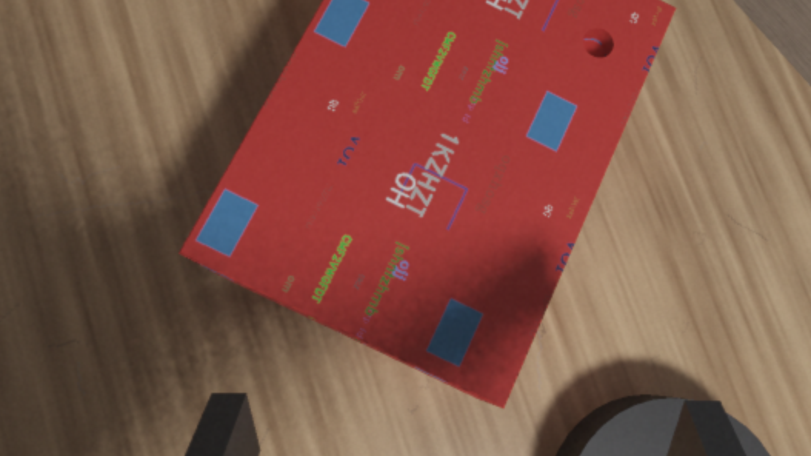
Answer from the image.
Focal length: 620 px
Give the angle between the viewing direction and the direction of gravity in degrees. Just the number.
12
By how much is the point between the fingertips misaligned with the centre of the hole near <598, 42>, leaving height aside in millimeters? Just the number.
112
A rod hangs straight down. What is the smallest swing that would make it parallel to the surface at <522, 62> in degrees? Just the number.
90
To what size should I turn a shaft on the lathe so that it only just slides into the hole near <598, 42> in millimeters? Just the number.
9
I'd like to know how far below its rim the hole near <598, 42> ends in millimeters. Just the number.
7
